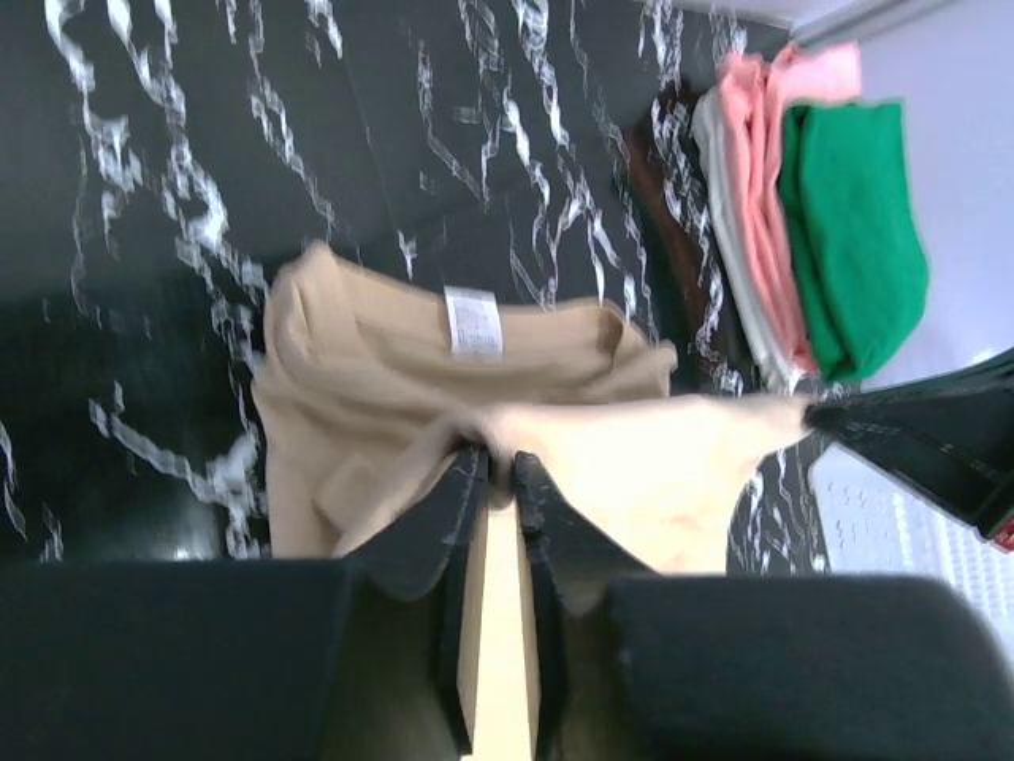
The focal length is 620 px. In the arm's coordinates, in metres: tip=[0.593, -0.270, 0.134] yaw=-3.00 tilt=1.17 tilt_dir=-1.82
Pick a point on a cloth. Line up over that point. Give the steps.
Cloth: at (843, 186)
Going straight down, the gripper lands at: (318, 469)
Gap right in the image ~ 0.333 m
Gap up in the image ~ 0.199 m
Image right, in the arm's axes = (cos(yaw), sin(yaw)) = (cos(-3.00), sin(-3.00)) = (-0.990, -0.141)
Image up, in the arm's axes = (-sin(yaw), cos(yaw)) = (0.141, -0.990)
Move = gap right * image right + gap up * image up = 0.333 * (-0.990, -0.141) + 0.199 * (0.141, -0.990) = (-0.302, -0.244) m
Goal = tip + move = (0.593, -0.270) + (-0.302, -0.244) = (0.291, -0.514) m
Length of the move = sqrt((-0.302)**2 + (-0.244)**2) = 0.388 m
Already lined up (within 0.02 m)? 0.388 >= 0.02, so no
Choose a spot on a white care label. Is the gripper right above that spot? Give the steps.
White care label: at (477, 336)
Going straight down, the gripper lands at: (318, 469)
Gap right in the image ~ 0.075 m
Gap up in the image ~ 0.062 m
Image right, in the arm's axes = (cos(yaw), sin(yaw)) = (cos(-3.00), sin(-3.00)) = (-0.990, -0.141)
Image up, in the arm's axes = (-sin(yaw), cos(yaw)) = (0.141, -0.990)
Move = gap right * image right + gap up * image up = 0.075 * (-0.990, -0.141) + 0.062 * (0.141, -0.990) = (-0.066, -0.072) m
Goal = tip + move = (0.593, -0.270) + (-0.066, -0.072) = (0.527, -0.342) m
Length of the move = sqrt((-0.066)**2 + (-0.072)**2) = 0.098 m
Lined up (within 0.02 m)? 0.098 >= 0.02, so no
